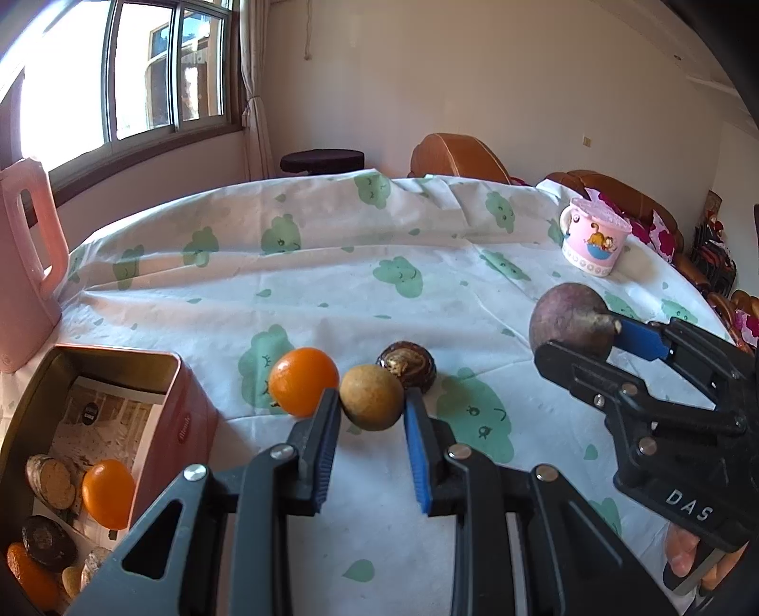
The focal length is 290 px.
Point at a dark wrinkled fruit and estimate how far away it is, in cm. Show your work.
Pixel: (408, 364)
Edge pixels: (390, 345), (433, 384)
Span in the image = sqrt((433 - 390)^2 + (384 - 345)^2) = 58 px
True span: about 3.4 cm
Depth = focal length * true span / span in the image = 290 * 3.4 / 58 = 17.0 cm
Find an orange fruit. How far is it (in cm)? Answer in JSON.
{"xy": [304, 380], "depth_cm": 14.2}
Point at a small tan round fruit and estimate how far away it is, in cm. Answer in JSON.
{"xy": [371, 397], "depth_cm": 10.5}
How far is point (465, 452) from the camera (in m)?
0.076
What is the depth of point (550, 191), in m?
0.403
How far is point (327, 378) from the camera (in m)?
0.147
